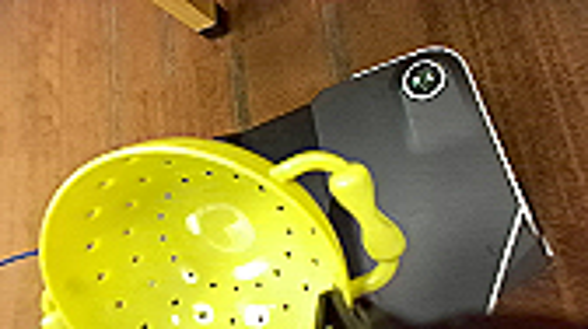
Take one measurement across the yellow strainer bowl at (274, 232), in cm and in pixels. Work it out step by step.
True span ≈ 15.1 cm
Endpoints: (43, 232), (400, 232)
Apparent span = 400 - 43 = 357 px
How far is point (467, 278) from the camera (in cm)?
36.3
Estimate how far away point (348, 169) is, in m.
0.13
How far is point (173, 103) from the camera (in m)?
1.06
